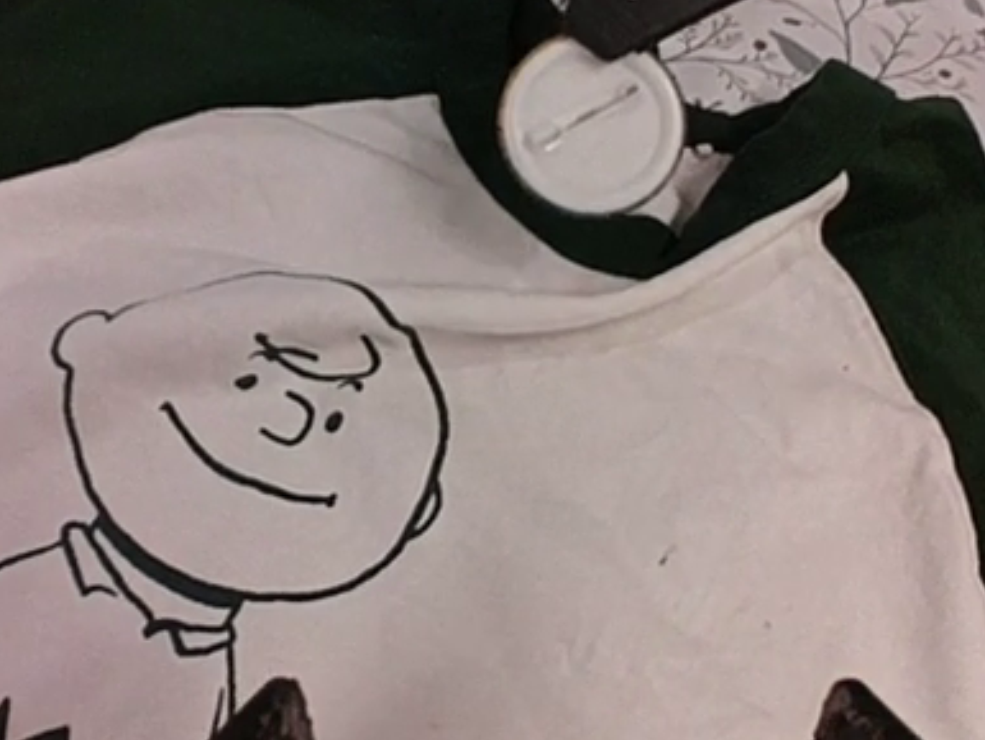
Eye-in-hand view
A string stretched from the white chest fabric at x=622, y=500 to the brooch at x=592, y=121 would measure 86 mm.
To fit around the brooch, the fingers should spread 43 mm.
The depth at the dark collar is 244 mm.
